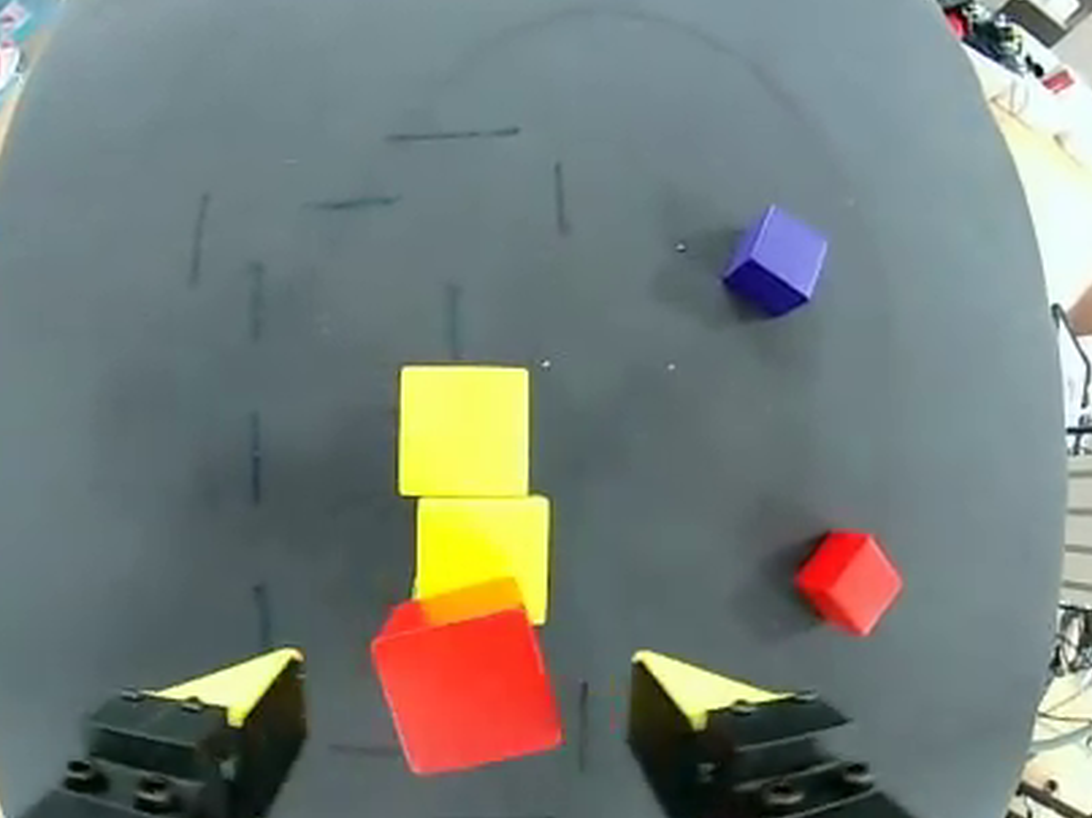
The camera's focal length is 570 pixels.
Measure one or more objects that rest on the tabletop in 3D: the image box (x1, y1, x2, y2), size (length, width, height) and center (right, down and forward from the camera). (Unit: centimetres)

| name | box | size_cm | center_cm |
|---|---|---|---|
| purple cube | [721, 206, 829, 317] | [3.6, 3.4, 3.1] | [9.5, -6.1, 22.3] |

